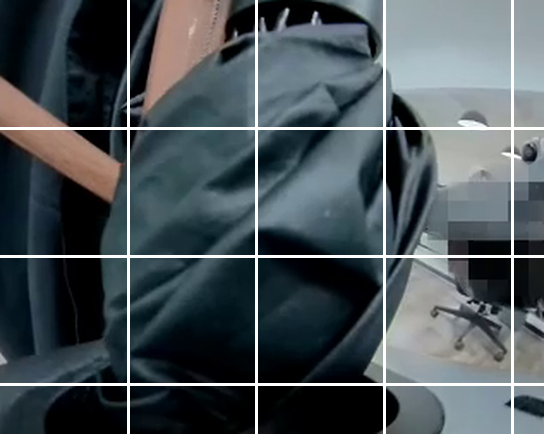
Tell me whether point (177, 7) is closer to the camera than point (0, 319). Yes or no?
yes
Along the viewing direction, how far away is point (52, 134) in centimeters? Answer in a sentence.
The z-distance from the camera to point (52, 134) is 7.8 cm.
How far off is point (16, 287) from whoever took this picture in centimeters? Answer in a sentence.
From the viewpoint of this photo, point (16, 287) is 14.0 cm away.
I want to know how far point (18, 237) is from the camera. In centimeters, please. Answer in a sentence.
In camera coordinates, point (18, 237) has a depth of 13.3 cm.
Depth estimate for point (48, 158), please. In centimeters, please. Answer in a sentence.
The depth of point (48, 158) is 8.1 cm.
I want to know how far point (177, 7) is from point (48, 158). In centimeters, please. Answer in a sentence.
The segment joining point (177, 7) and point (48, 158) has a length of 8.8 cm.
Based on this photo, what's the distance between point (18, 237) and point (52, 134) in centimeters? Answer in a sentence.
The straight-line distance between point (18, 237) and point (52, 134) is 12.2 cm.
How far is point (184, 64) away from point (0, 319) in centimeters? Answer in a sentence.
The segment joining point (184, 64) and point (0, 319) has a length of 25.5 cm.
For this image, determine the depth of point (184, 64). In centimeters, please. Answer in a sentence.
Relative to the camera, point (184, 64) sits at a depth of 9.7 cm.
